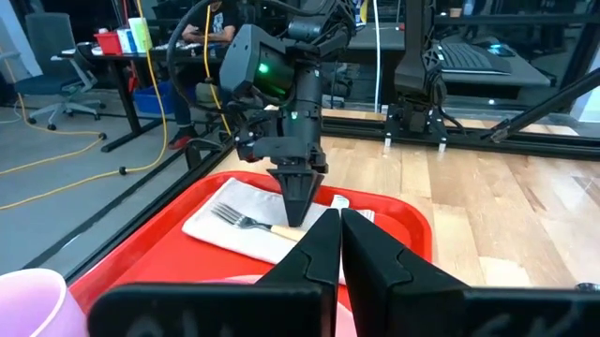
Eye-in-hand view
Pick the farther one: pixel x=151, y=131 or pixel x=419, y=49. -> Pixel x=151, y=131 is the more distant one.
For my depth test, please say which of the fork and pixel x=96, y=171 is the farther object. -> I'd go with pixel x=96, y=171.
